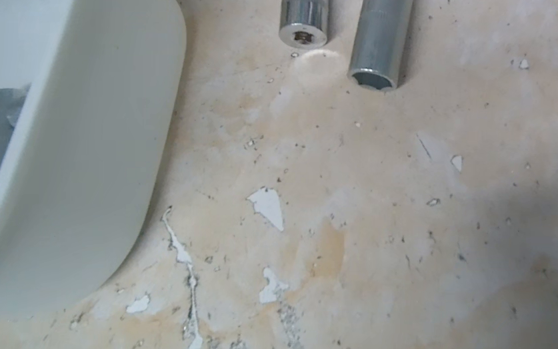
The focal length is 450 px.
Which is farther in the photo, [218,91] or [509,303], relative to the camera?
[218,91]

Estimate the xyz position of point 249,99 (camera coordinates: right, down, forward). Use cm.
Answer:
(-1.1, -3.1, 20.9)

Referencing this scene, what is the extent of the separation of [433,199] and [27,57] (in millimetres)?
233

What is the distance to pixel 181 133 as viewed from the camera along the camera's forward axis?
0.224 metres

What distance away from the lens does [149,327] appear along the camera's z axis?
20.7 centimetres

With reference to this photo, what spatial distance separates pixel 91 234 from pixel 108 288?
37mm

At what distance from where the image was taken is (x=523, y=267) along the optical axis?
0.135 metres

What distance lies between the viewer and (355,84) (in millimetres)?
184

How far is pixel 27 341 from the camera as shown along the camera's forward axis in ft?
0.780

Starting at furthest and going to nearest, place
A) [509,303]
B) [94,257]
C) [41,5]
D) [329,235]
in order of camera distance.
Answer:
[41,5]
[94,257]
[329,235]
[509,303]

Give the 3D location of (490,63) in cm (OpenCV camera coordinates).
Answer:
(8.0, -3.9, 15.5)

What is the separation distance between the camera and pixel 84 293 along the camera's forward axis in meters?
0.218

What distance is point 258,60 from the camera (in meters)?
0.213

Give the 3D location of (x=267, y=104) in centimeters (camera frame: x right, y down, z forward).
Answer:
(-0.3, -2.9, 20.4)

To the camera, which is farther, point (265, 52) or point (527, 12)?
point (265, 52)

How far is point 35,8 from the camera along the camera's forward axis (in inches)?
11.54

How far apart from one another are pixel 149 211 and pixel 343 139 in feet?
0.301

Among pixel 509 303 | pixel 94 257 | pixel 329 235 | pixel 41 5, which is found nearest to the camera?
pixel 509 303

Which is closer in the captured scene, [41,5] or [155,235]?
[155,235]

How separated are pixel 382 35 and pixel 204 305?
0.391 feet

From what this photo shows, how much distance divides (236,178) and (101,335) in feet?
0.258

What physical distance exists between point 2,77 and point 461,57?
9.63 inches

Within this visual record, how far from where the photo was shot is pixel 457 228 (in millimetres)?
149
